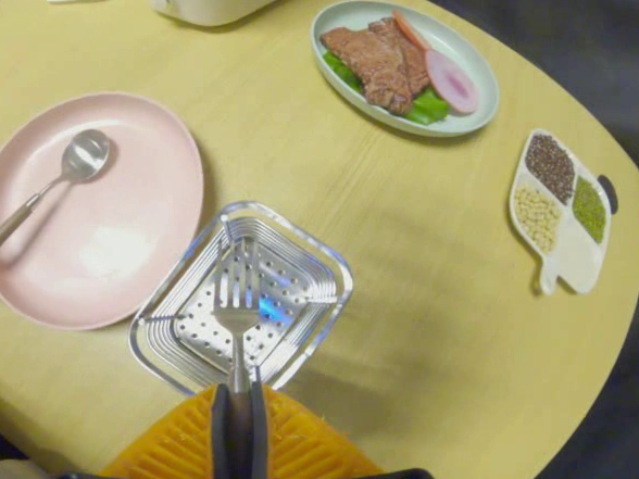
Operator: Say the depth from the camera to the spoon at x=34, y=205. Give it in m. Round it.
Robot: 0.22 m
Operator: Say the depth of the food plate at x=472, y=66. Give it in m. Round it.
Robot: 0.34 m
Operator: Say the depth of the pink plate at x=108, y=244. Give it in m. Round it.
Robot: 0.25 m
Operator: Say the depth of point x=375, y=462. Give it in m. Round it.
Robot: 0.25 m
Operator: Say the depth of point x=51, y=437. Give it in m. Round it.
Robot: 0.20 m
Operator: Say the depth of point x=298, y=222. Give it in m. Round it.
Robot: 0.28 m
